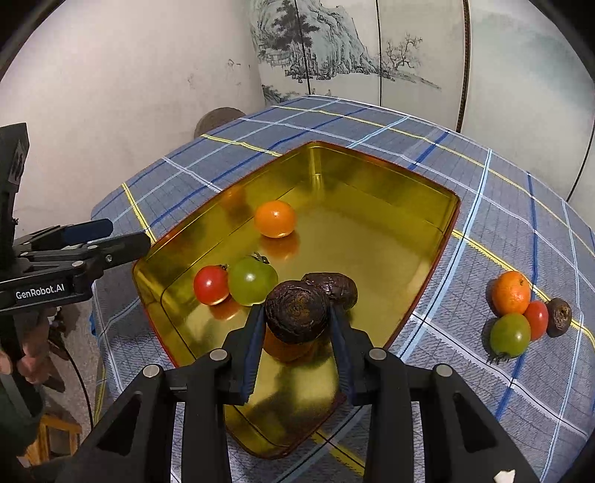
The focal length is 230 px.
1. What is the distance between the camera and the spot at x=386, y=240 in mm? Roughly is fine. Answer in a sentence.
Looking through the camera, the spot at x=386, y=240 is about 198 millimeters away.
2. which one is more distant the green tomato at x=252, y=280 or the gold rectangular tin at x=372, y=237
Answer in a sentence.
In this photo, of the green tomato at x=252, y=280 and the gold rectangular tin at x=372, y=237, the more distant one is the gold rectangular tin.
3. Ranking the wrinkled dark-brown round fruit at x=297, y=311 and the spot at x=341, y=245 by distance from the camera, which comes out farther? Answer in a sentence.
Between the wrinkled dark-brown round fruit at x=297, y=311 and the spot at x=341, y=245, the object deeper in the scene is the spot at x=341, y=245.
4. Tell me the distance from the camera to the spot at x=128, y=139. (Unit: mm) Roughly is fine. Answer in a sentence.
From where the picture was taken, the spot at x=128, y=139 is about 1059 millimeters away.
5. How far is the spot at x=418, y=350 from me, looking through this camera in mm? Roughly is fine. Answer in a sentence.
The distance from the camera to the spot at x=418, y=350 is 134 millimeters.
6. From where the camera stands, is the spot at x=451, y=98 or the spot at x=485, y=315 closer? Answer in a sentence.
The spot at x=451, y=98 and the spot at x=485, y=315 differ in depth, and the closer of them is the spot at x=485, y=315.
